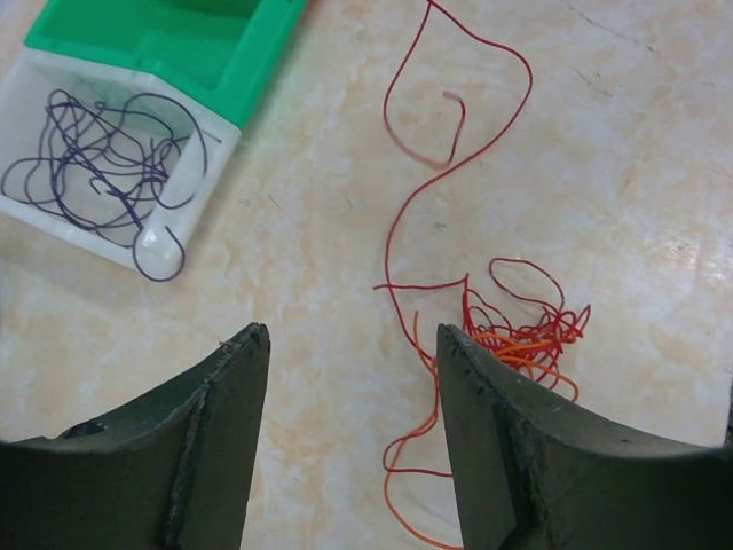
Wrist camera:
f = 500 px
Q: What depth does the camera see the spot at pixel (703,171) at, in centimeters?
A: The depth is 28.3 cm.
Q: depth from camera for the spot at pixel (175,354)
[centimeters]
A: About 34.2 cm from the camera.
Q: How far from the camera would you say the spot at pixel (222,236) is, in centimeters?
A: I'd estimate 35.9 cm.
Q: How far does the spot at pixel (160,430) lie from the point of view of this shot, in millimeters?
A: About 72 mm from the camera.
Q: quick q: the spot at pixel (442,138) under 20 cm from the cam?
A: No
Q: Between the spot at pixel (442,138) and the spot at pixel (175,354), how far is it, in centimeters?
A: Close to 23.7 cm.
